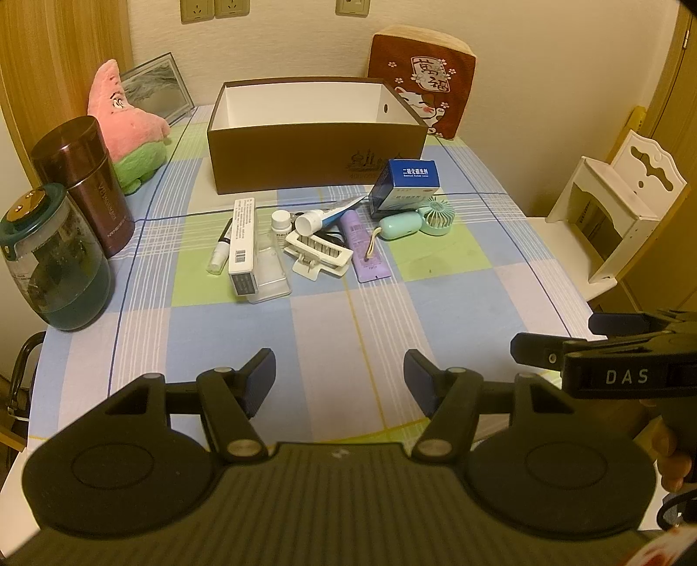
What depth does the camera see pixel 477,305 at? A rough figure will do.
about 0.40 meters
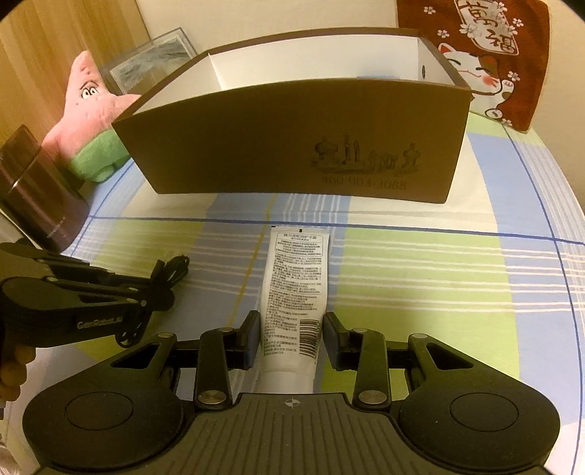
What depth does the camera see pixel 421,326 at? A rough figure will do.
about 0.17 meters
